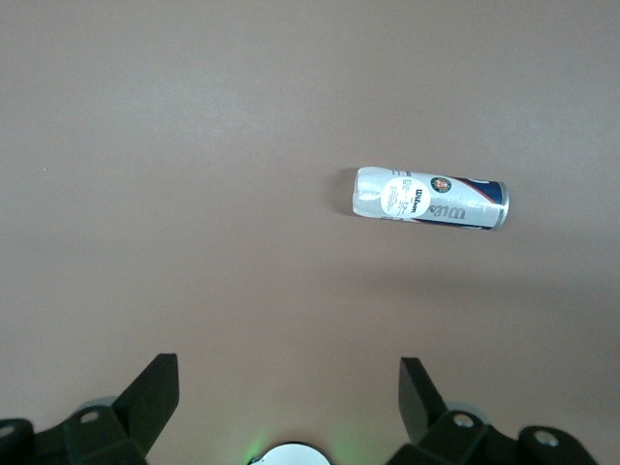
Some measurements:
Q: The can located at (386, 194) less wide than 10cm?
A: Yes
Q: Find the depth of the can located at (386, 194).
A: 53.1cm
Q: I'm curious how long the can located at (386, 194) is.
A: 22.0cm
